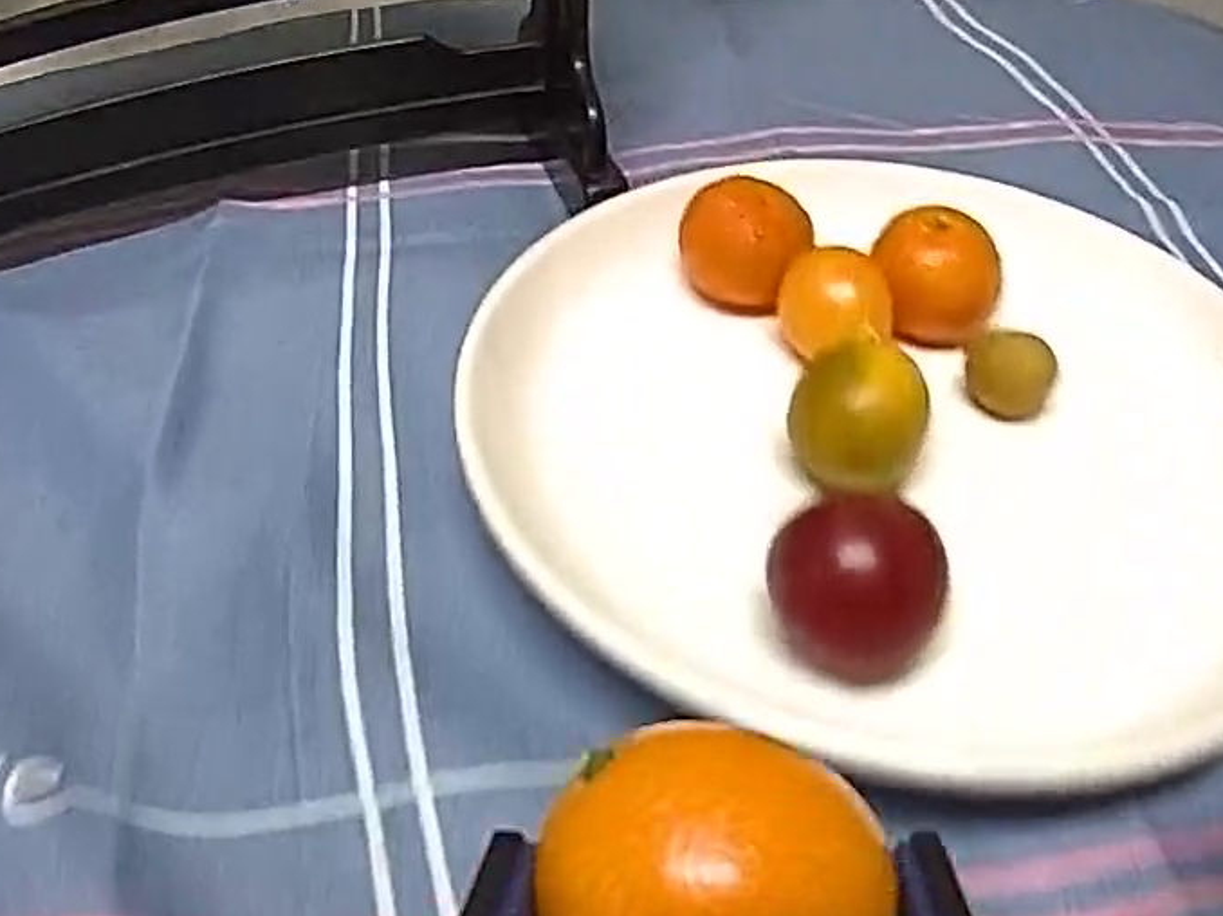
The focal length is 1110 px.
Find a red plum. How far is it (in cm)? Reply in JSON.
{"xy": [857, 588], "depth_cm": 23.6}
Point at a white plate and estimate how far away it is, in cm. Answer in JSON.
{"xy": [641, 444], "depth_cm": 31.2}
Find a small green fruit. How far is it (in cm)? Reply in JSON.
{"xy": [1011, 375], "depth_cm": 31.8}
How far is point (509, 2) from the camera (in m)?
0.543
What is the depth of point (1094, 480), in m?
0.314
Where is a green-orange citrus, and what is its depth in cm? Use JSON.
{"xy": [857, 412], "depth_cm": 28.1}
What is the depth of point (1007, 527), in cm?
29.9
